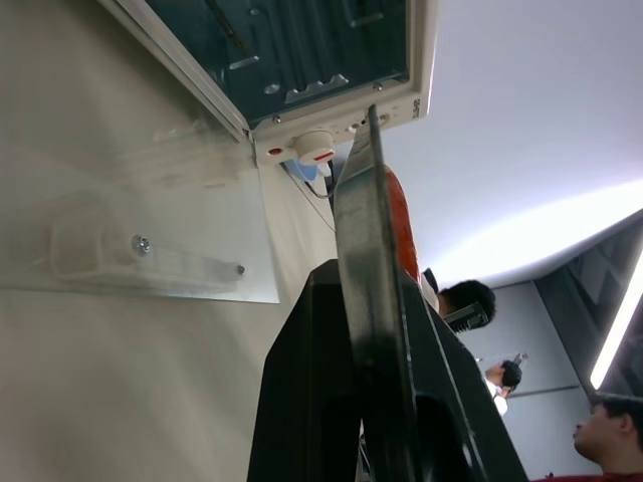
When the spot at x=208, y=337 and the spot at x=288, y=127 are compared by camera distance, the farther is the spot at x=288, y=127.
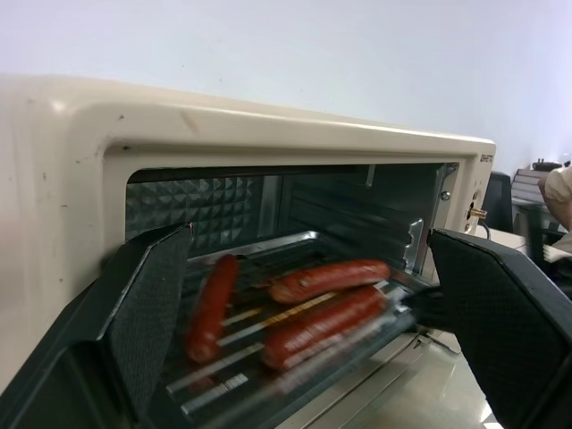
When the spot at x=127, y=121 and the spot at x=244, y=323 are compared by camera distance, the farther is the spot at x=244, y=323.
